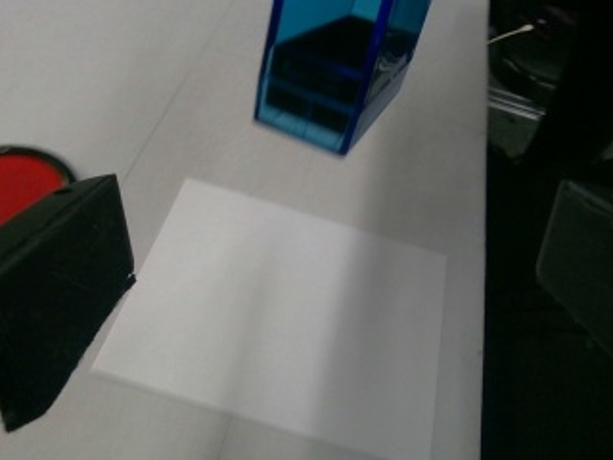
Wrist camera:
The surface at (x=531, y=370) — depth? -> Roughly 8.0 inches
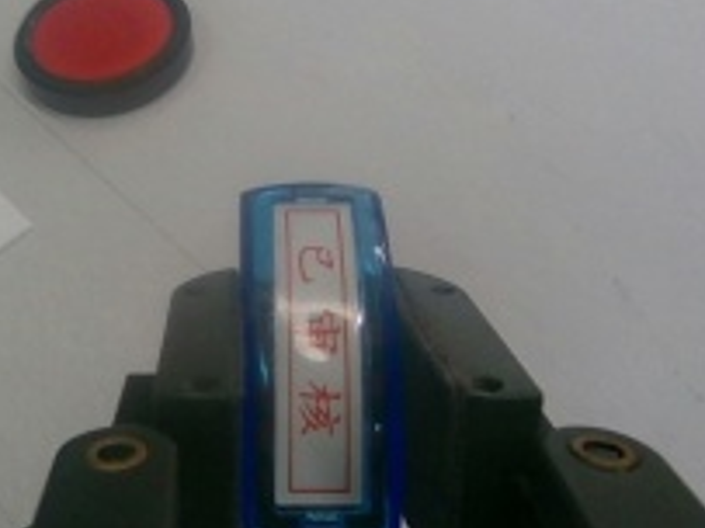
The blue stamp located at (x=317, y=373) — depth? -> Roughly 3.7 inches
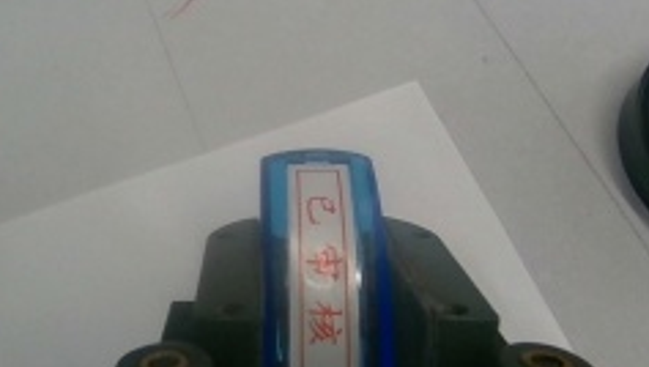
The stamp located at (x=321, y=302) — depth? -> Roughly 3.5 inches
